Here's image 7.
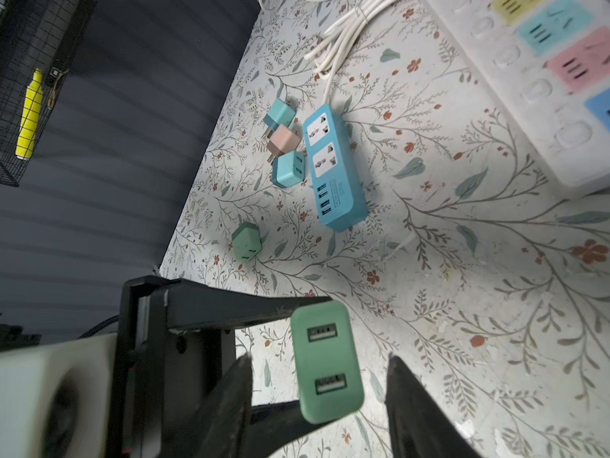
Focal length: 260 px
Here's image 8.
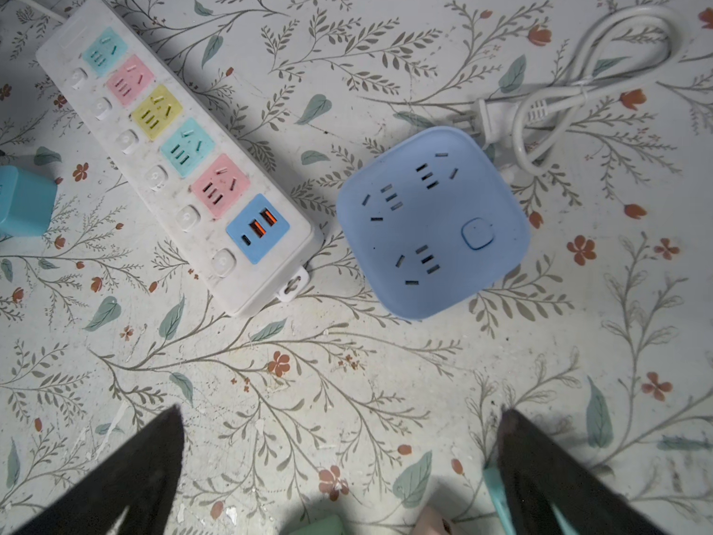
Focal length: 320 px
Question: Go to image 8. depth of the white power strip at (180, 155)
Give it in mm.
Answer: 231

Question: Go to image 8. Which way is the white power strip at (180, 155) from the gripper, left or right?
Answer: left

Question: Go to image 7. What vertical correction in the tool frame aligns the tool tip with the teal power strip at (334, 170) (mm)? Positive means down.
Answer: -3

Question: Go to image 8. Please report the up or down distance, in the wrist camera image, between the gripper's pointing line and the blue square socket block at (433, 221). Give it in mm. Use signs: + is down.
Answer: -15

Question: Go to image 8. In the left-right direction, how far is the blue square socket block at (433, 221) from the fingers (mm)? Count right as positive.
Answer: 58

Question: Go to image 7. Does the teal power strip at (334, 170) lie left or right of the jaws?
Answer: right

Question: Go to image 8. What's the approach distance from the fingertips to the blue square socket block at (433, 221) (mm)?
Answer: 112

